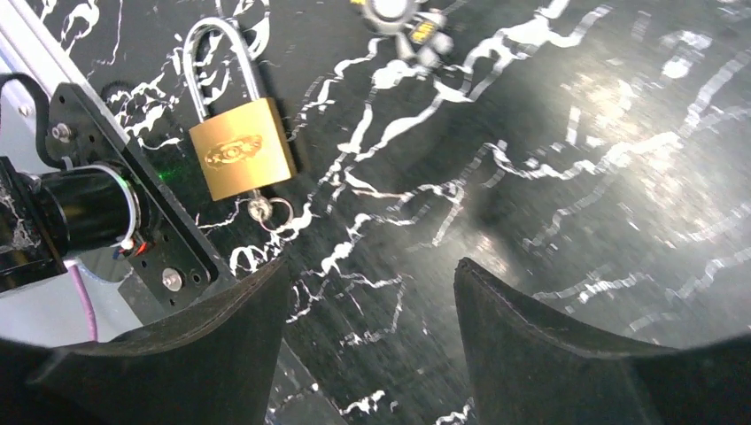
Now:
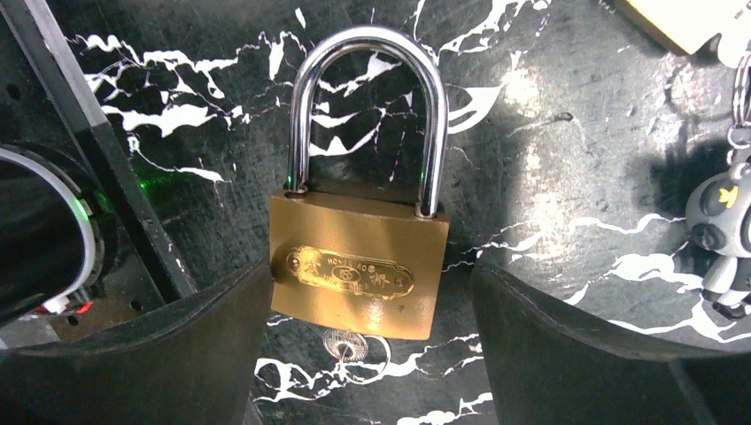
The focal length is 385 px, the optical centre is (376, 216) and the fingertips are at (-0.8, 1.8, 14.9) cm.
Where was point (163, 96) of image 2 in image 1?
[143, 109]
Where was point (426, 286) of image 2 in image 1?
[269, 139]
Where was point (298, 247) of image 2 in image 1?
[208, 148]
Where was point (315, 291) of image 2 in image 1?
[224, 171]
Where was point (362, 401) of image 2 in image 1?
[296, 257]
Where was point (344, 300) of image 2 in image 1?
[237, 169]
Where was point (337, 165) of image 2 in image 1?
[220, 102]
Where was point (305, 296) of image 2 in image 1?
[221, 177]
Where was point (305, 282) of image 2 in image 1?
[217, 166]
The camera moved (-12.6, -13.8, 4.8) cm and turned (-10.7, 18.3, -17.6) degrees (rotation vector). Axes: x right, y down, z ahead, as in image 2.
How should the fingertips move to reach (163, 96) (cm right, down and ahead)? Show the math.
Match in image 1: (143, 109)
Lens distortion: small
Corrected for the turn = (143, 109) rotated by (10.7, -18.3, 17.6) degrees = (-33, -144)
Shift in y = -144 - 96 = -240 px
Pixels from centre = -144 - 216 = -360 px
Depth = (focal length × move down - pixels from centre × move ahead) / shift = (385 × (-13.8) - (-360) × 4.8) / (-240) = (-5313 - (-1728)) / (-240) = -3585 / (-240) = 14.9 cm
Right of the camera = (x - centre x) × depth / focal length = (163 - 376) × 14.9 / 385 = -8.2 cm
Down from the camera = (y - centre y) × depth / focal length = (96 - 216) × 14.9 / 385 = -4.6 cm
From the fingertips = (right, down, depth) - fingertips = (-8.2, -4.6, 14.9) - (-0.8, 1.8, 14.9) = (-7.4, -6.4, 0.0) cm
Is that point where the fingertips would close? no
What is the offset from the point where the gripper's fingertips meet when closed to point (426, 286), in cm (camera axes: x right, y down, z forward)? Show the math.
Match in image 1: (269, 139)
Lens distortion: small
Corrected for the turn = (269, 139) rotated by (10.7, -18.3, 17.6) degrees = (156, -15)
Shift in y = -15 - 286 = -301 px
Pixels from centre = -15 - 216 = -231 px
Depth = (focal length × move down - pixels from centre × move ahead) / shift = (385 × (-13.8) - (-231) × 4.8) / (-301) = (-5313 - (-1108.8)) / (-301) = -4204.2 / (-301) = 14.0 cm
Right of the camera = (x - centre x) × depth / focal length = (426 - 376) × 14.0 / 385 = 1.8 cm
Down from the camera = (y - centre y) × depth / focal length = (286 - 216) × 14.0 / 385 = 2.5 cm
From the fingertips = (right, down, depth) - fingertips = (1.8, 2.5, 14.0) - (-0.8, 1.8, 14.9) = (2.6, 0.7, -0.9) cm
Is that point where the fingertips would close? maybe
